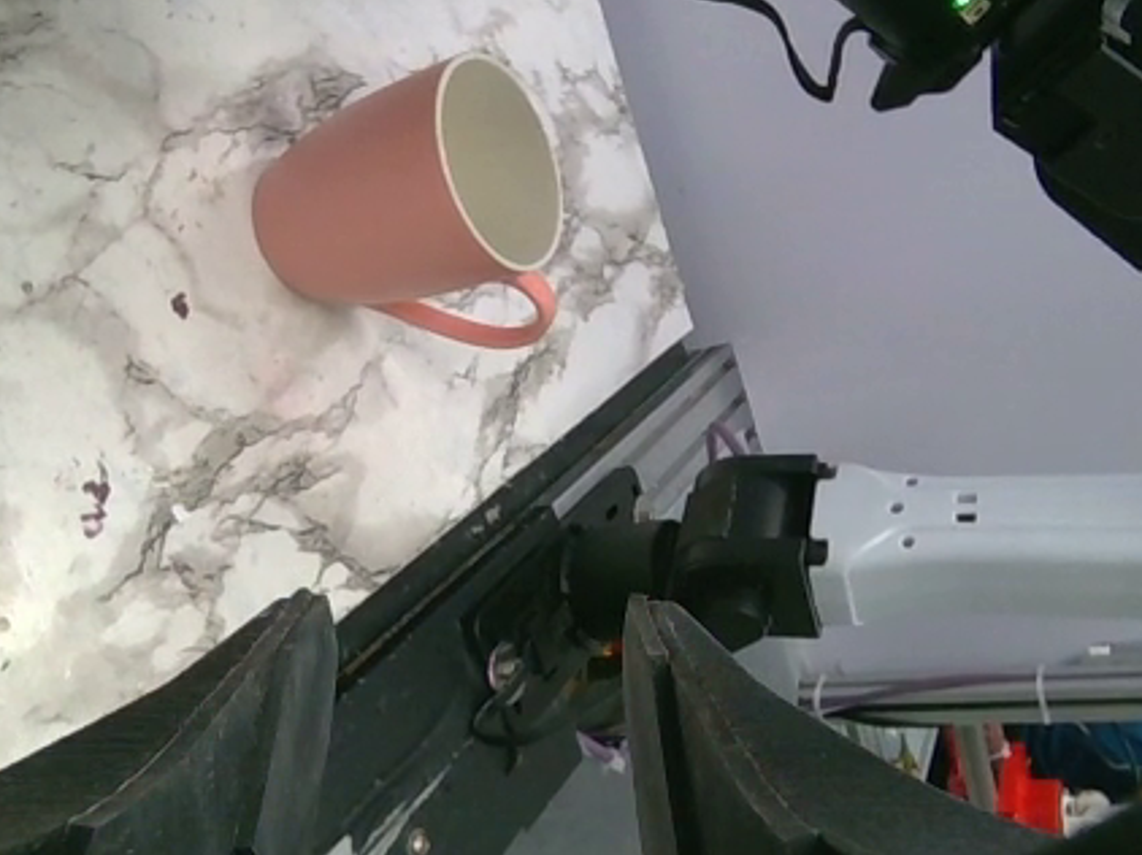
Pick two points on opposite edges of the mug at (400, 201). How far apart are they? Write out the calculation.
True size ≈ 12.3 cm
Edge pixels: (253, 201), (561, 201)
Size in pixels = 561 - 253 = 308 px
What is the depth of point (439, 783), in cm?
47.7
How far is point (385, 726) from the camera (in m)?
0.46
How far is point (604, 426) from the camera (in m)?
0.66
